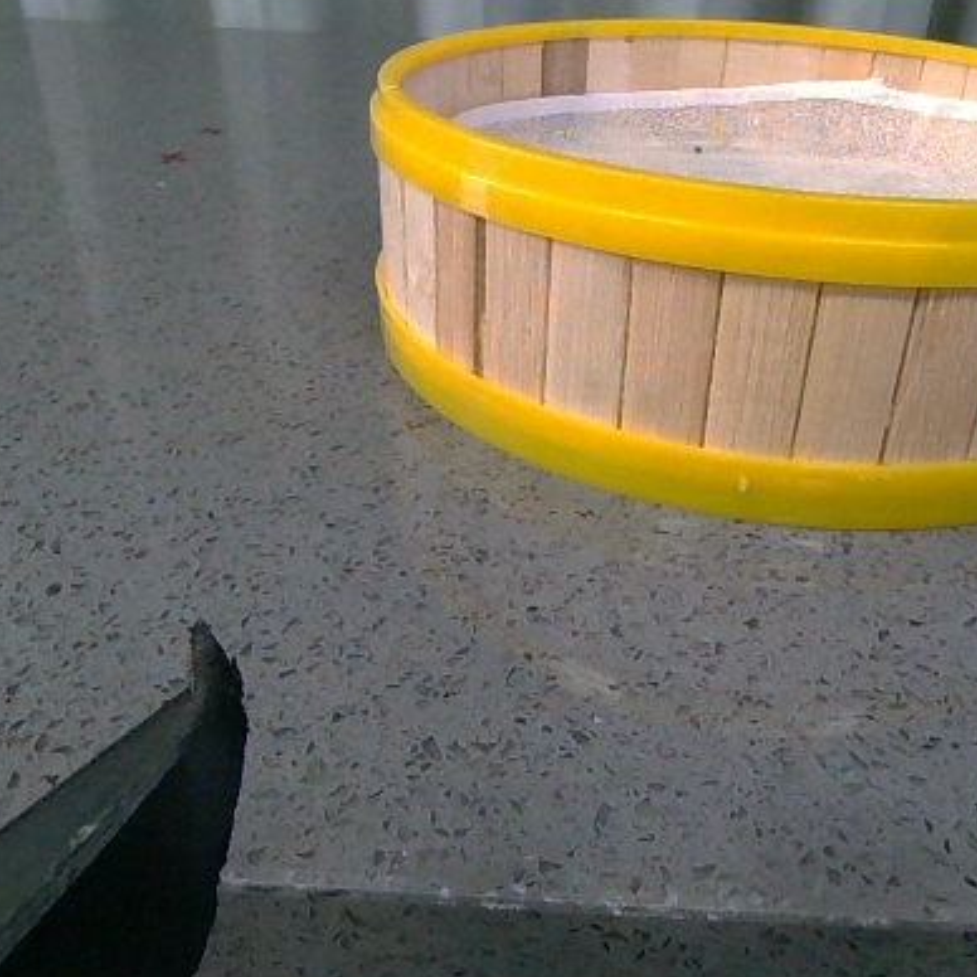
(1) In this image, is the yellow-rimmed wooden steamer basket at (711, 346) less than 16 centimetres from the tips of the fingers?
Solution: Yes
